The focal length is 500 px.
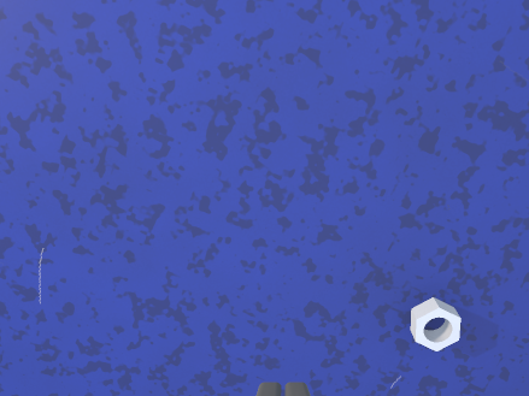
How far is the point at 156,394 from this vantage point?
20.4cm

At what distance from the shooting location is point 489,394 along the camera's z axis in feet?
0.648

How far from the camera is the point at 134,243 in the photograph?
0.612 feet

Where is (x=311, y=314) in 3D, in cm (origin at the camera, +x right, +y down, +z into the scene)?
(1.8, 4.5, 19.1)

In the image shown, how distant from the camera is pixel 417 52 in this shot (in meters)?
0.164

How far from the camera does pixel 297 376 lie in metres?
0.199

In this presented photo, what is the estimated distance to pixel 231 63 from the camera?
0.167 m

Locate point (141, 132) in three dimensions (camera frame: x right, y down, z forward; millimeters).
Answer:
(-42, -22, 175)

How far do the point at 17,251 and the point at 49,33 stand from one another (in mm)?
79

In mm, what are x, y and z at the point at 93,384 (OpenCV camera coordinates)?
(-70, 77, 204)

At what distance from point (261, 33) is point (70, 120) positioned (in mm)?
70

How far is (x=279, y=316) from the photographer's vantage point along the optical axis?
19.2 centimetres

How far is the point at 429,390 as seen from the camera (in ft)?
0.651

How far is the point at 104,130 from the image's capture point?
0.175m
